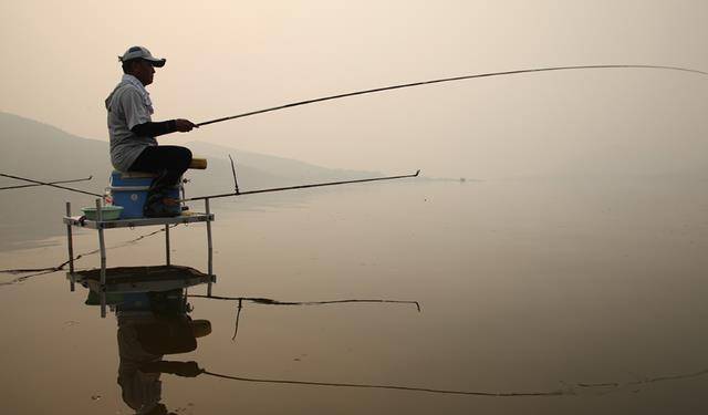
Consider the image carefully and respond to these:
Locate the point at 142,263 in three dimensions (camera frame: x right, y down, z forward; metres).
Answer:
(-2.41, 0.64, 6.95)

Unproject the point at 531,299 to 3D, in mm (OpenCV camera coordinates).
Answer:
(1524, 788, 5250)

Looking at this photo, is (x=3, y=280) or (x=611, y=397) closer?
(x=611, y=397)

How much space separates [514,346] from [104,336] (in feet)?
8.66

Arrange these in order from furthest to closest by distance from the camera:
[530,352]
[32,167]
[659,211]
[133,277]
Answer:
[32,167]
[659,211]
[133,277]
[530,352]

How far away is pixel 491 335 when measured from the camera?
13.4ft

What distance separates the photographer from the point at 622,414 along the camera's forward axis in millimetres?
2787

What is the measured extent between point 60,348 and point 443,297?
119 inches

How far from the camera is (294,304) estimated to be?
5.04m

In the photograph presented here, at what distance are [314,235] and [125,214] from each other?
476 cm

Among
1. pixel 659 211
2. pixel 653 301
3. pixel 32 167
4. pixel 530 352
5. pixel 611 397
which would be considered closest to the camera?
pixel 611 397

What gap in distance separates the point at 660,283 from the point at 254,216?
9.89 meters

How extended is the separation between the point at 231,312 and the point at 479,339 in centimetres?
189

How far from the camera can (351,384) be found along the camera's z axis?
317cm

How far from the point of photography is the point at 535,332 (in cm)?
415

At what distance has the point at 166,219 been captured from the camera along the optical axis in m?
5.93

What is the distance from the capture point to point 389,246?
8938 millimetres

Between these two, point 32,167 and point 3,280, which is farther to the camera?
point 32,167

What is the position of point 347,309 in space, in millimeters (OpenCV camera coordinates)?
(-49, 814, 4891)

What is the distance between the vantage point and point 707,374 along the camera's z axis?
3314 millimetres

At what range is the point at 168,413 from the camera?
2.78 metres

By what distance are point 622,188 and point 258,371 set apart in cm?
3794

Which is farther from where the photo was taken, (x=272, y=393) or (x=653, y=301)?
(x=653, y=301)
